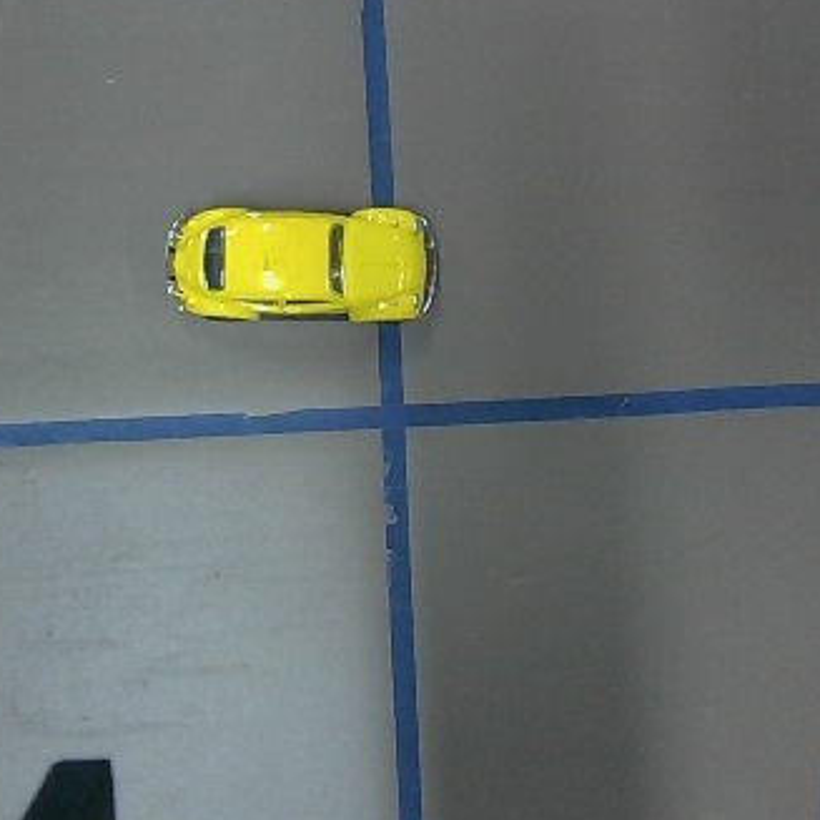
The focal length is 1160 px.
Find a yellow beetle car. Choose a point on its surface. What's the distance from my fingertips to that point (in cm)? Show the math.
Where the fingertips would meet: pixel (460, 786), depth ≈ 16.0 cm
Yellow beetle car: pixel (244, 264), depth ≈ 47.2 cm
Ahead = object depth − fingertip depth = 47.2 − 16.0 = 31.2 cm
Right of the fingertips ≈ -6.5 cm
Down from the fingertips ≈ -9.9 cm
Straight-line distance = √(ahead² + right² + down²) = √(31.2² + (-6.5)² + (-9.9)²) = 33.4 cm
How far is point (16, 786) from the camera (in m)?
0.498
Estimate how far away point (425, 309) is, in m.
0.495
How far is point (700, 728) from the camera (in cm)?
50.1
